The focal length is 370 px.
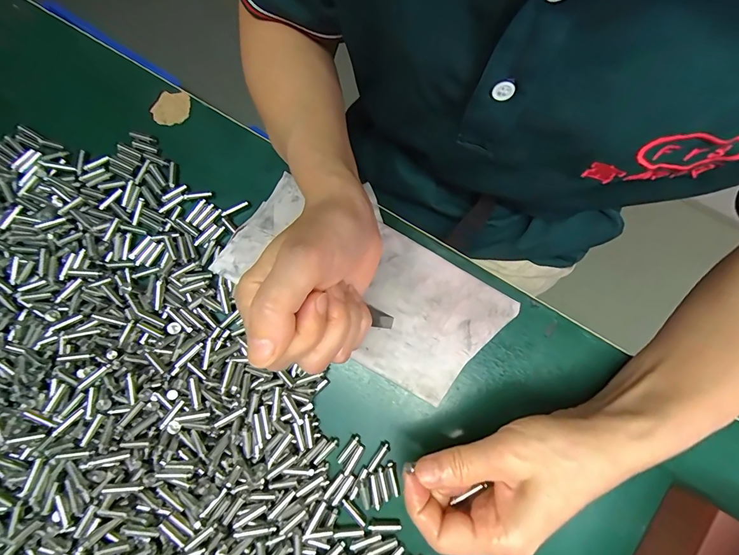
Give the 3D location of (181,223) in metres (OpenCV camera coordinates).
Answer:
(-0.138, -0.040, 0.274)

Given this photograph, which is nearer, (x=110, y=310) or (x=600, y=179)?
(x=600, y=179)

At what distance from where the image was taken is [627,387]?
218 millimetres

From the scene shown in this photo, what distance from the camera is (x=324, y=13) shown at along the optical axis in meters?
0.246

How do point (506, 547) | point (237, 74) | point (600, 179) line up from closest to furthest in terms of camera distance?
point (506, 547) < point (600, 179) < point (237, 74)

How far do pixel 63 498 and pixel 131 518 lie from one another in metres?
0.039

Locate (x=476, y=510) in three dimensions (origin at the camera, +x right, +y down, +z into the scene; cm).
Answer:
(5.6, 12.1, 19.5)

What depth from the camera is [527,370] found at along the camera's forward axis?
0.255 metres

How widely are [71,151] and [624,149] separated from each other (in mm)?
372

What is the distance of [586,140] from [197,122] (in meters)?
0.271

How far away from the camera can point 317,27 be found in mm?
260

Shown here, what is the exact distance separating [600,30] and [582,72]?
18 millimetres

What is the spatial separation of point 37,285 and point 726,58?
397 millimetres

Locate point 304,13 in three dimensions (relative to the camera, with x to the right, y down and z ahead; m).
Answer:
(-0.044, -0.178, 0.252)

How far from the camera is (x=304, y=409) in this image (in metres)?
0.248

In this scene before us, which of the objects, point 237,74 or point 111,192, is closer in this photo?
point 111,192

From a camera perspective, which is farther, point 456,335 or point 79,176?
point 79,176

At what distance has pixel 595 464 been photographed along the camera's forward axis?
0.183 m

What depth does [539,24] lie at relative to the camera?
15.0 cm

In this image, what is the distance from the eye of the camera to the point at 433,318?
25.9 cm

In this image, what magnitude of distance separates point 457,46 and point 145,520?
1.027 feet

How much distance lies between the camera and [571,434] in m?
0.189

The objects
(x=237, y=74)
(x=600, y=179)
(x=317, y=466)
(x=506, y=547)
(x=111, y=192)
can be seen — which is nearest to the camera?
(x=506, y=547)
